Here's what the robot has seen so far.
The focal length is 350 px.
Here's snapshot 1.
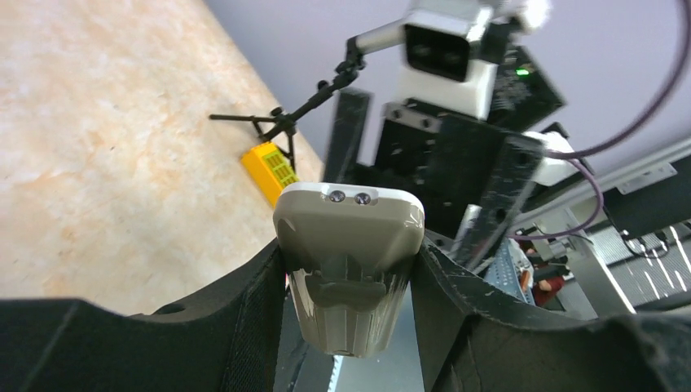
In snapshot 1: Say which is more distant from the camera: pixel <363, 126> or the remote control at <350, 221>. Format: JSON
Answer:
{"answer": "pixel <363, 126>"}
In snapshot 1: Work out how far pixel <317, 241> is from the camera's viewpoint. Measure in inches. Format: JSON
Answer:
{"answer_in": 4.7}
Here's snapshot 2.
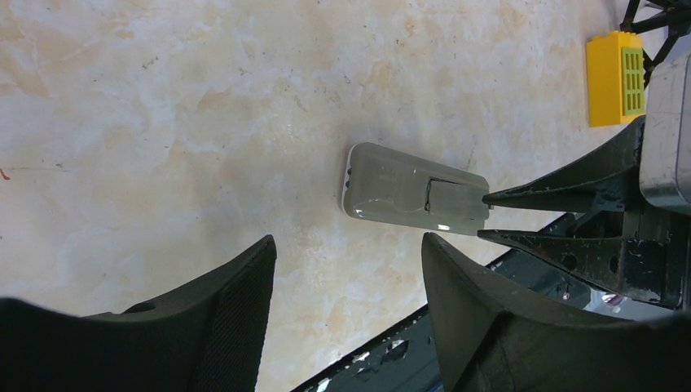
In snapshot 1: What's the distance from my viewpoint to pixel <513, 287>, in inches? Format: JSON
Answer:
{"answer_in": 34.6}
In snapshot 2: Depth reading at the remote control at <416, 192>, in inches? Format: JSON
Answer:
{"answer_in": 9.3}
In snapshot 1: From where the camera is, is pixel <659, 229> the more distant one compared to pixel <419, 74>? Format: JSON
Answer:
{"answer": true}
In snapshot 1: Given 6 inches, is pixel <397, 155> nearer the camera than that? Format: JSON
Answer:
{"answer": false}
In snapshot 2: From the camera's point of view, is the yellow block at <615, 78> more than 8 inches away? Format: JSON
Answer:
{"answer": true}
